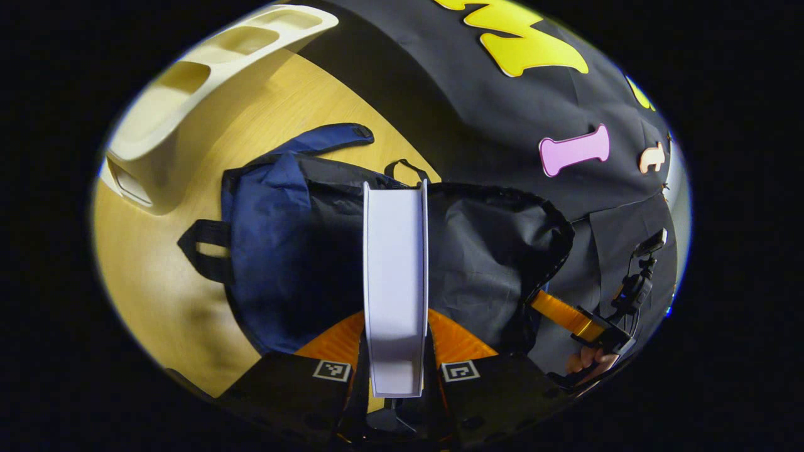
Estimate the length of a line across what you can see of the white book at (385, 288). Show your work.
Physical size ~ 3.8 cm
Opposite edges: (363, 288), (427, 288)
Size in the image = 427 - 363 = 64 px
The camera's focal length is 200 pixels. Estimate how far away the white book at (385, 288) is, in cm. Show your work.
Depth = focal length * physical size / size in the image = 200 * 3.8 / 64 = 11.9 cm
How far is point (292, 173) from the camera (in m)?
0.175
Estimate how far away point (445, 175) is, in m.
0.633
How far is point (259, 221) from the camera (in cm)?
14.8
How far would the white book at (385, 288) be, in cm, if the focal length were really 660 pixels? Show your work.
Depth = focal length * physical size / size in the image = 660 * 3.8 / 64 = 39.2 cm
